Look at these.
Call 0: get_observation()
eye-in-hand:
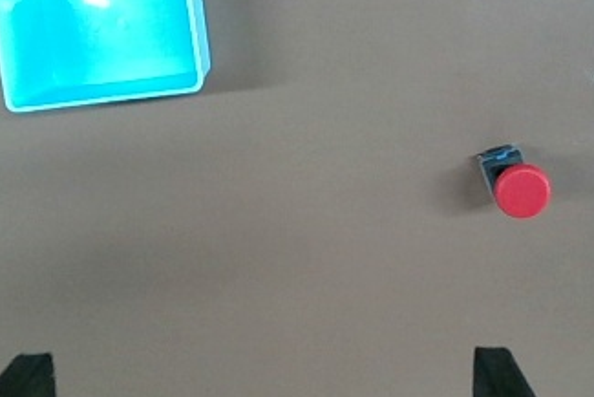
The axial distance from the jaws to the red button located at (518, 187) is 326 millimetres.
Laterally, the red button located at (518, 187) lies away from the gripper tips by 152 millimetres right.
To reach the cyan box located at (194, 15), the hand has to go left.
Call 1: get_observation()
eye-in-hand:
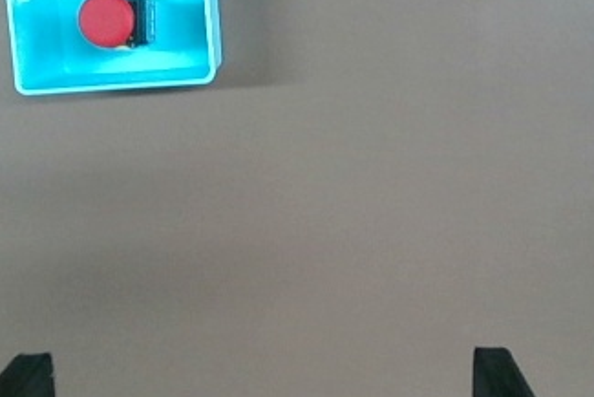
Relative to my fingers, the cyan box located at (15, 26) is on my left.
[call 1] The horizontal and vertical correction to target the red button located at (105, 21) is 132 millimetres left and 87 millimetres up.
